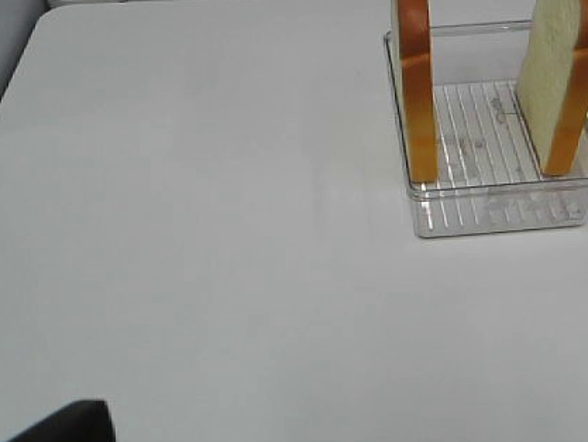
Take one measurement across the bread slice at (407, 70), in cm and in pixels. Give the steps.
Physical size ≈ 2.4 cm
Edges: (394, 71), (431, 69)
Apparent size = √((431 − 394)² + (71 − 69)²) = 37 px
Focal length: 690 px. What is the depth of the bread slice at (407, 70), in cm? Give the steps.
Distance from the camera = focal length × physical size ÷ apparent size = 690 × 2.4 ÷ 37 = 44.8 cm
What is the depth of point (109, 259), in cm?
47.0
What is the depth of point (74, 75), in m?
0.605
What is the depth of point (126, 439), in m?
0.385
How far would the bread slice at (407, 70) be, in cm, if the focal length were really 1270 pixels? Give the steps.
Distance from the camera = focal length × physical size ÷ apparent size = 1270 × 2.4 ÷ 37 = 82.4 cm
